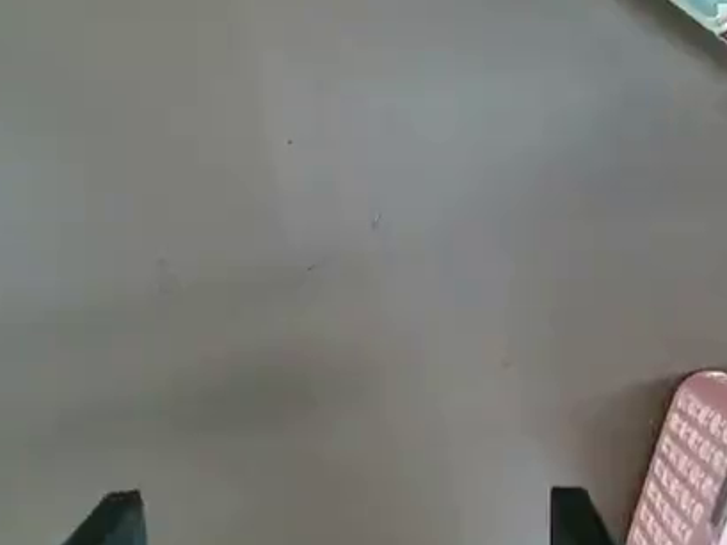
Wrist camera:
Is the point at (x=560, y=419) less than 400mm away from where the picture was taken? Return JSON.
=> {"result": false}
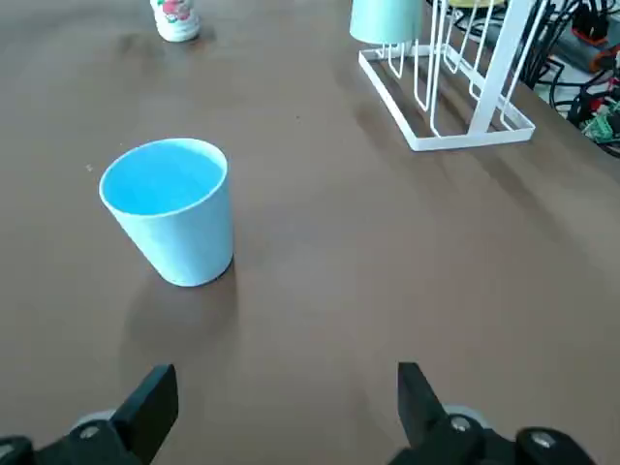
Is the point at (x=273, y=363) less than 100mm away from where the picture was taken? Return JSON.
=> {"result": false}
